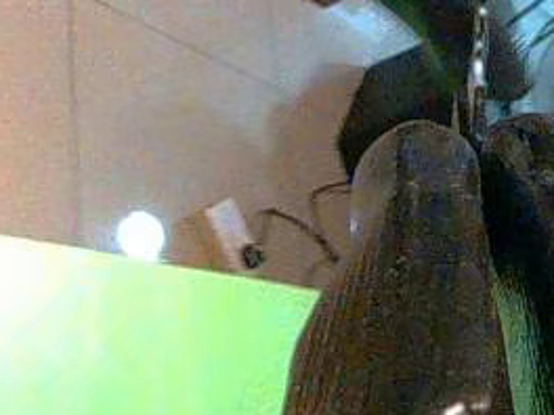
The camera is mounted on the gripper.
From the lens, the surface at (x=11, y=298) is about 38 centimeters away.
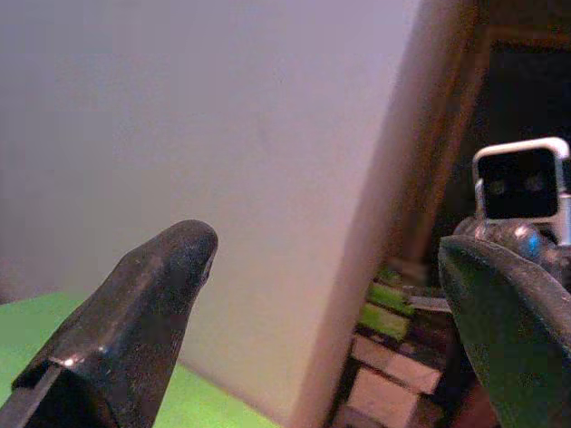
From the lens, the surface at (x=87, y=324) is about 6 centimeters away.
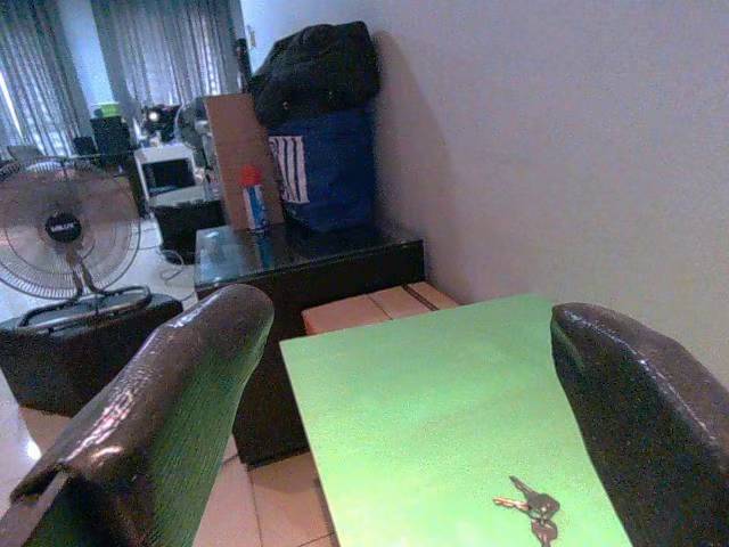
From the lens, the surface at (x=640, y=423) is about 7 centimeters away.
